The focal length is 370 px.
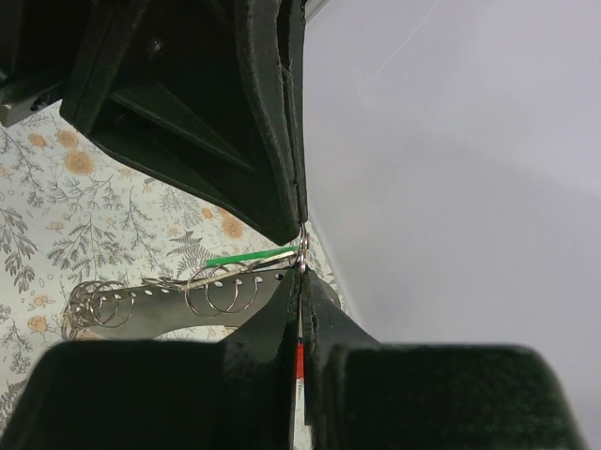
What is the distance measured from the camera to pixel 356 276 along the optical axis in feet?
2.724

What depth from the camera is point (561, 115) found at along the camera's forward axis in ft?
1.860

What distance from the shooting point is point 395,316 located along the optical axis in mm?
779

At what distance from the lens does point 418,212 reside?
0.726 metres

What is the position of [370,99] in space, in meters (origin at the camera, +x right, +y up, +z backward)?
(0.139, 0.271, -0.766)

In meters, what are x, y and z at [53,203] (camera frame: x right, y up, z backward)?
(-0.326, 0.033, -0.475)

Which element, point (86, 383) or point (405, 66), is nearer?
point (86, 383)

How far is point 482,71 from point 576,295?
40.2 centimetres

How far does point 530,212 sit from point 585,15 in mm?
298

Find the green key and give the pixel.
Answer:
(254, 256)

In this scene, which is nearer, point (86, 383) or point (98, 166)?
point (86, 383)

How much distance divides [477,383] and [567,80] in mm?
698

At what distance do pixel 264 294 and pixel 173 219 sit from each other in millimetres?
484

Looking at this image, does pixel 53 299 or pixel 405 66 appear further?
pixel 405 66

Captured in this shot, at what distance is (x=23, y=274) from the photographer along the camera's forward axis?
419 mm

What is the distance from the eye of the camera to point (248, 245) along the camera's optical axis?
687mm

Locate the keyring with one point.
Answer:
(302, 242)

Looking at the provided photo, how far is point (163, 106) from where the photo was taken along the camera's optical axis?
0.106 metres

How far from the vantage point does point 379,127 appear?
2.489ft
